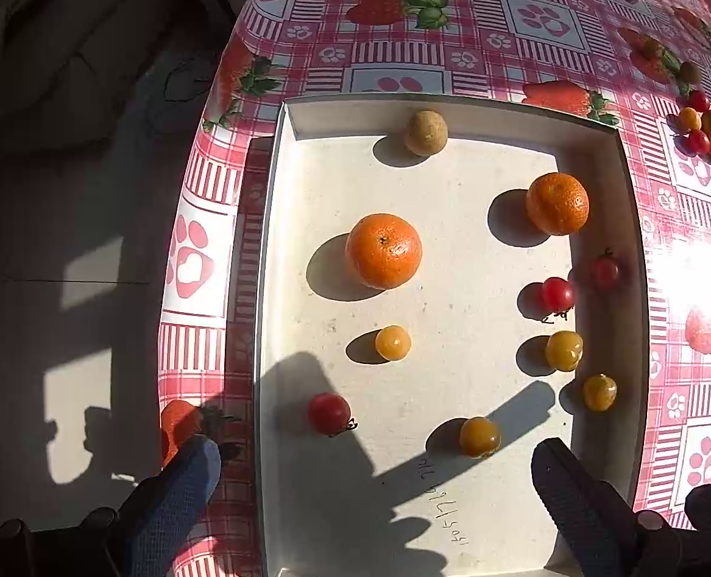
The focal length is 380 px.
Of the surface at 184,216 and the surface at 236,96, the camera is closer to the surface at 184,216.
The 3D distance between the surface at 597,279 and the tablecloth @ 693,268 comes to 10.9 centimetres.
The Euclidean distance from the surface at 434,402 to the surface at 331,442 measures 6.3 centimetres.
